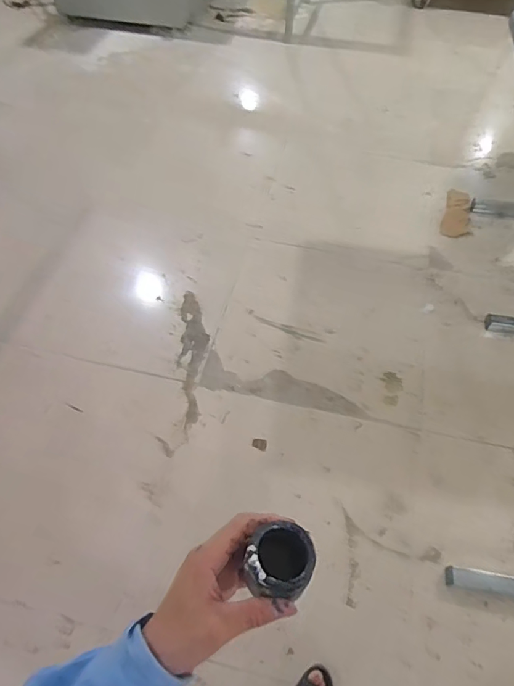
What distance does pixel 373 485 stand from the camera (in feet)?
5.09

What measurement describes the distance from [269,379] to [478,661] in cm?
103.7

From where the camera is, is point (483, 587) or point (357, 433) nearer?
point (483, 587)

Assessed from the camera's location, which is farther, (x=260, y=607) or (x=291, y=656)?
(x=291, y=656)

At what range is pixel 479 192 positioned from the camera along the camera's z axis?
2.51 meters

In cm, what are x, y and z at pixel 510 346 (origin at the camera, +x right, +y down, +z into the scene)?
(99.6, 1.3, 185.5)

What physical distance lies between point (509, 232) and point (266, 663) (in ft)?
6.72

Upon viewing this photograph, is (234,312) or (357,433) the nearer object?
(357,433)

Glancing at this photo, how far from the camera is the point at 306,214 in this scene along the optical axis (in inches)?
89.89

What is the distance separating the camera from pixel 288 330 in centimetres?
191.1

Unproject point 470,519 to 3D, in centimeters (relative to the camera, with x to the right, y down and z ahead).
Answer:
(67.4, 55.7, 149.0)

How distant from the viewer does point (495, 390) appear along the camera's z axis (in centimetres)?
184.3

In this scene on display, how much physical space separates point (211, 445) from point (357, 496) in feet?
1.67

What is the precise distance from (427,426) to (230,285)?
0.95 m

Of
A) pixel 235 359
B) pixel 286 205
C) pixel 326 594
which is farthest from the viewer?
pixel 286 205

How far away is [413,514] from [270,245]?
1271mm

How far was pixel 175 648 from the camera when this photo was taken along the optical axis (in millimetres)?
365

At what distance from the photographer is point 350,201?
2.28 metres

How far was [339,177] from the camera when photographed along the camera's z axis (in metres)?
2.37

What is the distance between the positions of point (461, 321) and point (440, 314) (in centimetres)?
8.9

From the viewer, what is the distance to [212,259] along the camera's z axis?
83.01 inches

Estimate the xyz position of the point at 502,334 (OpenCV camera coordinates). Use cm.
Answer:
(97.9, -3.6, 188.3)

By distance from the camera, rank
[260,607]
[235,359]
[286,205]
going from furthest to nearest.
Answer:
[286,205]
[235,359]
[260,607]
